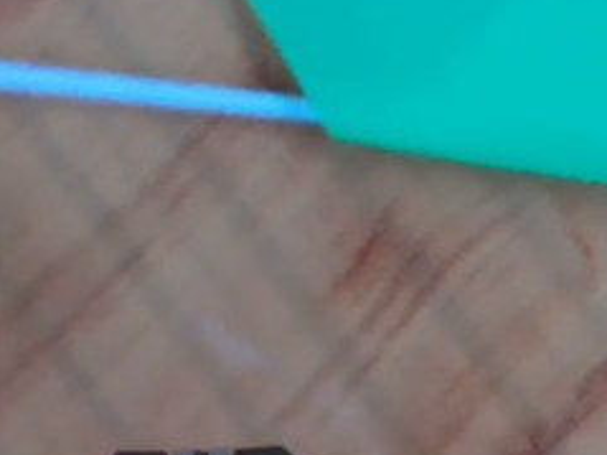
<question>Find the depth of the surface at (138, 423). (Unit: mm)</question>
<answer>402</answer>
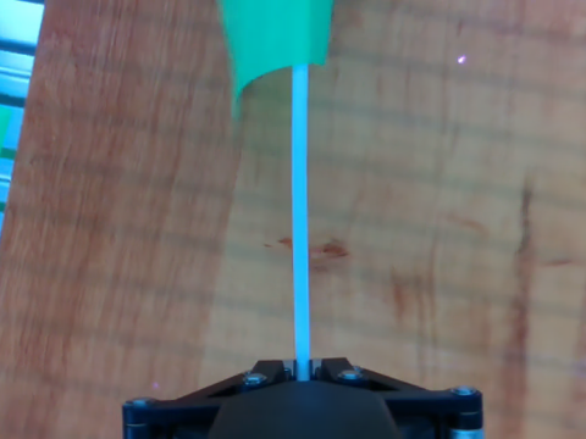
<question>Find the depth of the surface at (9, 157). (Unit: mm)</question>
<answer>417</answer>
